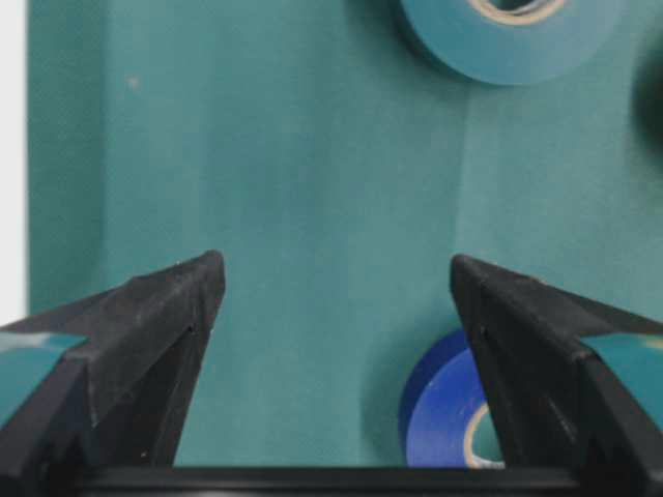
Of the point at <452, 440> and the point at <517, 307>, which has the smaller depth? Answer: the point at <517, 307>
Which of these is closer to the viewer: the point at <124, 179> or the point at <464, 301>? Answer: the point at <464, 301>
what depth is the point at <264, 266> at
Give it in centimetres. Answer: 22.1 centimetres
